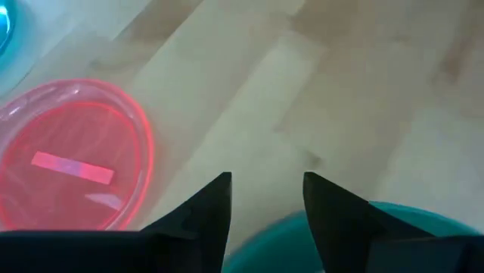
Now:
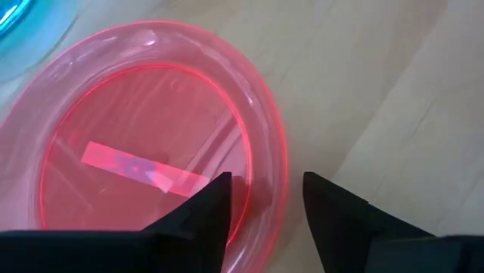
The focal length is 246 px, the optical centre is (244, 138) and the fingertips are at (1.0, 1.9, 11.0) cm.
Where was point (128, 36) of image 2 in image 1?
[63, 87]
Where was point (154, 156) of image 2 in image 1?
[81, 159]
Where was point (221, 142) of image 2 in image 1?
[123, 150]
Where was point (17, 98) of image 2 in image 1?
out of view
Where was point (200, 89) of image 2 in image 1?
[109, 117]
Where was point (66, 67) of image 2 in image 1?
[22, 105]
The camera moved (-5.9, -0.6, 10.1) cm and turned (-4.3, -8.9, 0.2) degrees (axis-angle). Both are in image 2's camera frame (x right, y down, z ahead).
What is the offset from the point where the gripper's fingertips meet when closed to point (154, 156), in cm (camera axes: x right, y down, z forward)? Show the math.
Match in image 1: (81, 159)
Lens distortion: small, but the parallax is too slight for a reliable depth
Estimated depth ≈ 13.1 cm
Right of the camera = (x − centre x) × depth ÷ focal length = (154 − 244) × 13.1 ÷ 246 = -4.8 cm
Down from the camera = (y − centre y) × depth ÷ focal length = (156 − 138) × 13.1 ÷ 246 = 1.0 cm
From the fingertips = (right, down, depth) − fingertips = (-4.8, 1.0, 13.1) − (1.0, 1.9, 11.0) = (-5.8, -0.9, 2.1) cm
Between the fingers? no
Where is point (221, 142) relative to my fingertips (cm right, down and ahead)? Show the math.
Match in image 1: (123, 150)
Lens distortion: small
Without the rotation = (123, 150) rotated by (4.3, 8.9, -0.2) degrees = (168, 132)
Parallax in x = 168 − 221 = -53 px
Pixels from centre = 168 − 244 = -76 px
Depth = (focal length × move right − pixels from centre × move ahead) ÷ parallax = (246 × (-5.9) − (-76) × 10.1) ÷ (-53) = (-1451.4 − (-767.6)) ÷ (-53) = -683.8 ÷ (-53) = 12.9 cm
Right of the camera = (x − centre x) × depth ÷ focal length = (221 − 244) × 12.9 ÷ 246 = -1.2 cm
Down from the camera = (y − centre y) × depth ÷ focal length = (142 − 138) × 12.9 ÷ 246 = 0.2 cm
From the fingertips = (right, down, depth) − fingertips = (-1.2, 0.2, 12.9) − (1.0, 1.9, 11.0) = (-2.2, -1.7, 1.9) cm
Between the fingers? no
